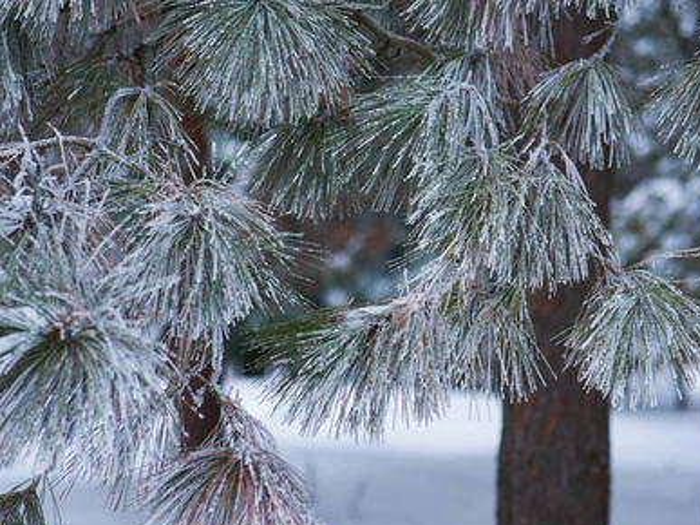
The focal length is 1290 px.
(1) By how much does the camera's distance to the spot at (x=556, y=404) exceed its distance to the spot at (x=624, y=286), in m?
Solution: Looks like 0.67 m.
(2) By how much does the camera's distance to the pine branch seen at (x=393, y=37) exceed its distance to the spot at (x=89, y=352), in m?
Solution: Looks like 0.50 m.
(3) Guess how far the spot at (x=577, y=38) is from the lens. (Unit: m)
Solution: Its depth is about 2.21 m.
(4) how far is it the spot at (x=624, y=286) to the pine branch seen at (x=393, y=37)
(Unit: m)
Solution: Somewhere around 0.49 m.
